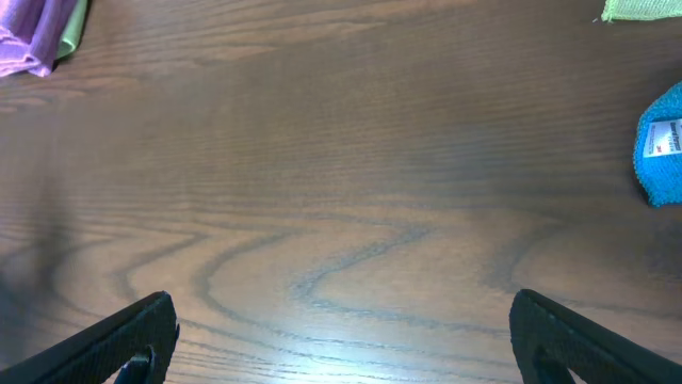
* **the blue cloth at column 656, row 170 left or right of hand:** Right.
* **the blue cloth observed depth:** 20.3 cm.
